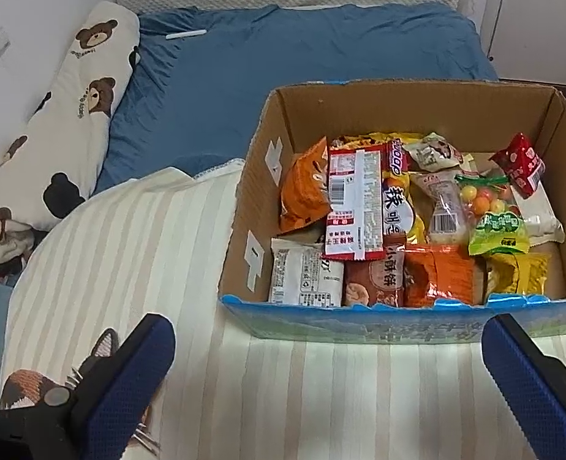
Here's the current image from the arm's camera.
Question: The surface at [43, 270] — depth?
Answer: 0.42 metres

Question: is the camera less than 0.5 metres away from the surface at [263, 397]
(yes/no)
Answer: yes

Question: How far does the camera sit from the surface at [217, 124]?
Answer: 1.02 metres

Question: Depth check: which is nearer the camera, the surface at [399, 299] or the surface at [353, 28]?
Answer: the surface at [399, 299]

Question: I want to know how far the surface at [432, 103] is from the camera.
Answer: 0.34 metres

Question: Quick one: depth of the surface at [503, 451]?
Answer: 0.23 metres

